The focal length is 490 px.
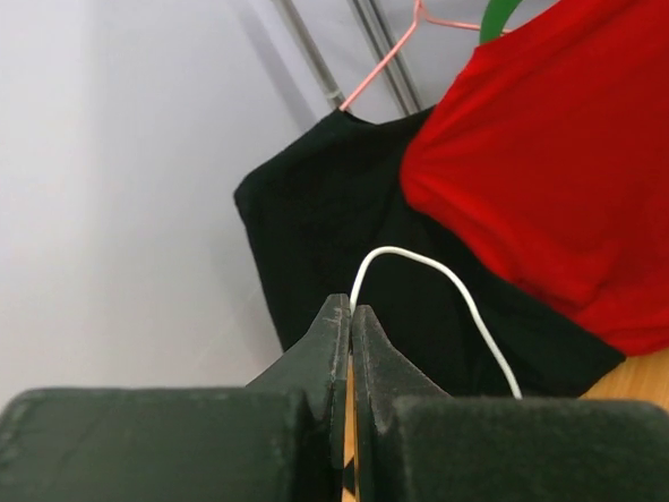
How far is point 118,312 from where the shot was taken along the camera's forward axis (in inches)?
20.96

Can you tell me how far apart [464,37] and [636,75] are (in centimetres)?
31.0

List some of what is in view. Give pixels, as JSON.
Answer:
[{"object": "white cable", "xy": [444, 270]}]

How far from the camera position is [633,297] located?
0.594 m

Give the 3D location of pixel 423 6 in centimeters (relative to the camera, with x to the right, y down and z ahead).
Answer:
(11.9, -32.5, 64.3)

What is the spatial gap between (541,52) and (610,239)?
28.1cm

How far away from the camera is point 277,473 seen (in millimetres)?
33

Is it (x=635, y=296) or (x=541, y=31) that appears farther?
(x=635, y=296)

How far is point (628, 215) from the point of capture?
54.1cm

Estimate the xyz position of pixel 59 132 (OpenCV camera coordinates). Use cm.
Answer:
(-26.1, -11.3, 47.1)

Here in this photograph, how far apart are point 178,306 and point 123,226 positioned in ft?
0.374

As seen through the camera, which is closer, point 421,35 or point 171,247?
point 171,247

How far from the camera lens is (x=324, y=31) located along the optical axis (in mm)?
667

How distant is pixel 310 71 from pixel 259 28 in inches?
3.34

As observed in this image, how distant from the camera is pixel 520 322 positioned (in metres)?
0.583

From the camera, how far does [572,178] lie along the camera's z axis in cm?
49.4

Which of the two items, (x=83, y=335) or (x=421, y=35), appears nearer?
(x=83, y=335)

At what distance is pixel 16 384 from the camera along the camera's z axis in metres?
0.475
